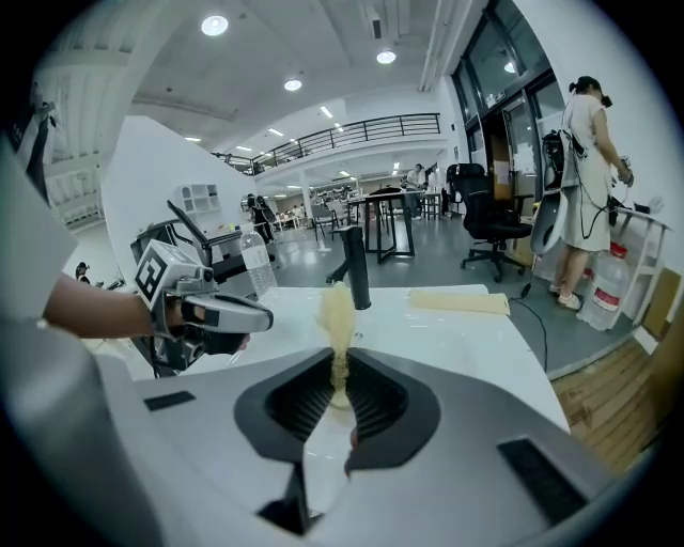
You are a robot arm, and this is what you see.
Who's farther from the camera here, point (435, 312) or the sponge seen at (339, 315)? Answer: point (435, 312)
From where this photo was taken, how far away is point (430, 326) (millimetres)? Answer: 277
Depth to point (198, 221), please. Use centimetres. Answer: 278.7
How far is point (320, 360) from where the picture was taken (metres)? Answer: 0.087
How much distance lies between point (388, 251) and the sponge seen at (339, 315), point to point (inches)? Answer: 79.6
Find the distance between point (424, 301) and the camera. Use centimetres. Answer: 31.8
